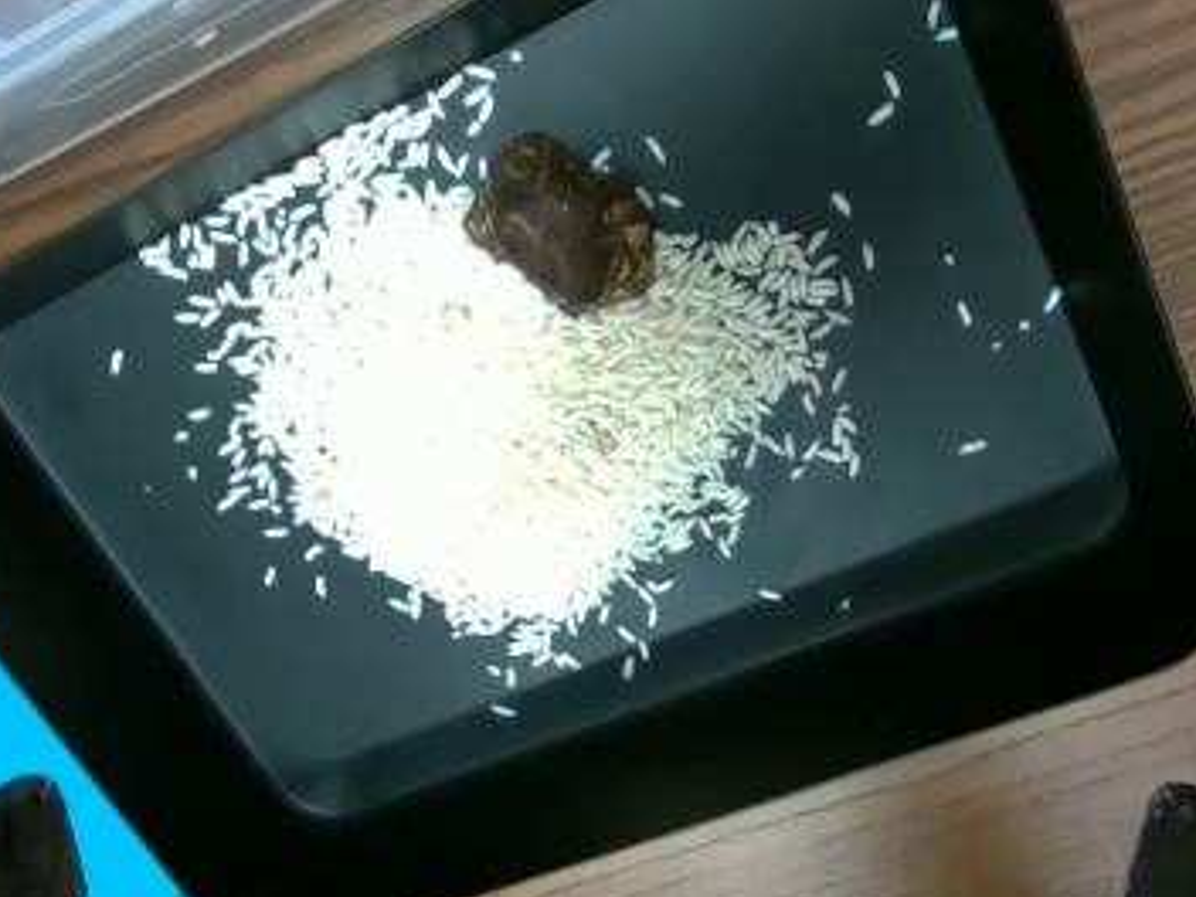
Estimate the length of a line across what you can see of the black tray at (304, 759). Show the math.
Actual size ≈ 19.4 cm
Opposite edges: (387, 52), (656, 829)
Apparent size = √((656 - 387)² + (829 - 52)²) = 822 px
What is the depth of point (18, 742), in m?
0.328
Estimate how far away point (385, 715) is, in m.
0.312
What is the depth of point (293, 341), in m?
0.269
